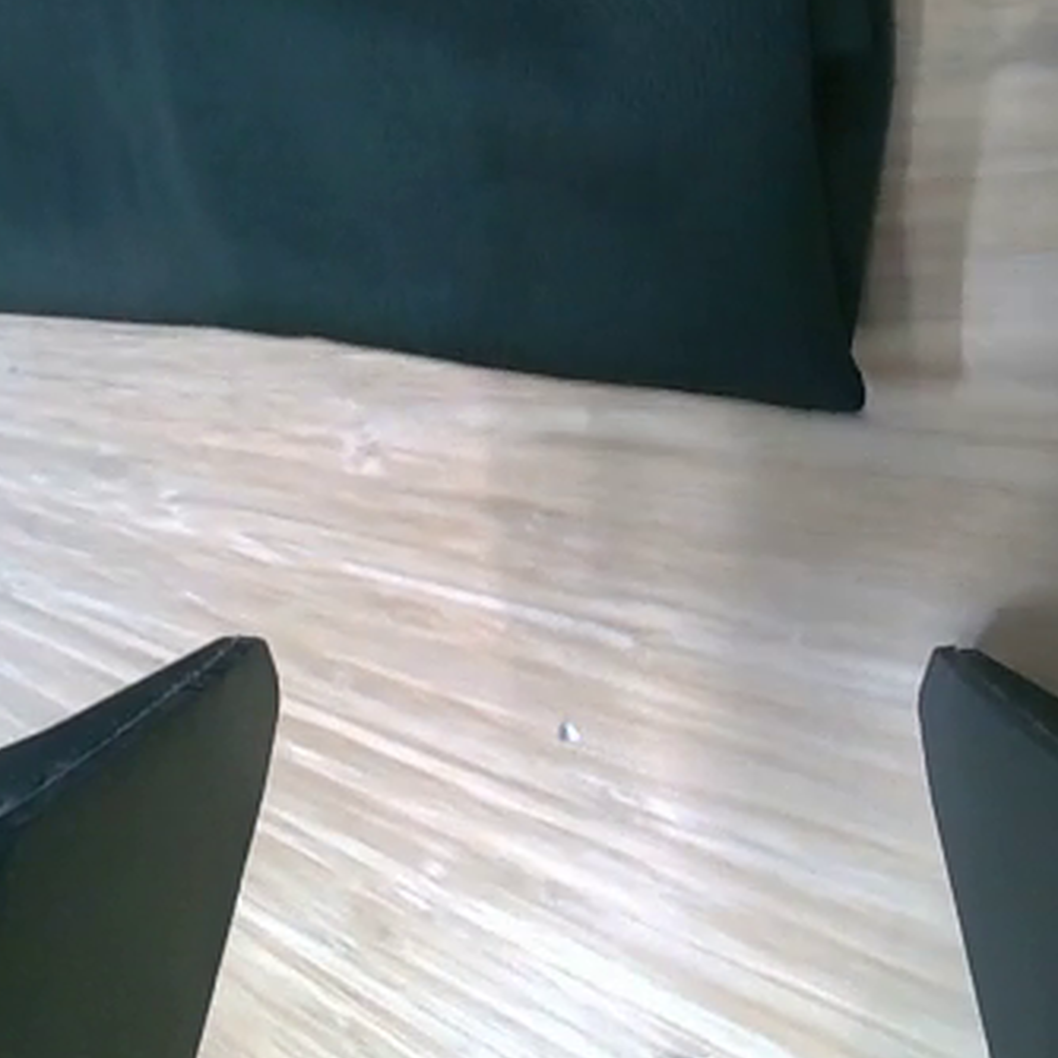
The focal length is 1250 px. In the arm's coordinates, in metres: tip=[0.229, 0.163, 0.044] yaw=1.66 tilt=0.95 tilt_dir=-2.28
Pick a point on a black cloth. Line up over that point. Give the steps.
Black cloth: at (492, 71)
Spot straight below the gripper: (751, 621)
Error right in the picture ≈ -0.034 m
Error up in the picture ≈ 0.072 m
Picture right, in the arm's axes = (cos(yaw), sin(yaw)) = (cos(1.66), sin(1.66)) = (-0.089, 0.996)
Picture up, in the arm's axes = (-sin(yaw), cos(yaw)) = (-0.996, -0.089)
Move = error right × picture right + error up × picture up = -0.034 × (-0.089, 0.996) + 0.072 × (-0.996, -0.089) = (-0.069, -0.040) m
New position = tip + move = (0.229, 0.163) + (-0.069, -0.040) = (0.160, 0.123) m
Length of the move = √((-0.069)² + (-0.040)²) = 0.080 m
Lined up before the move (within 0.02 m)? 0.080 ≥ 0.02, so no
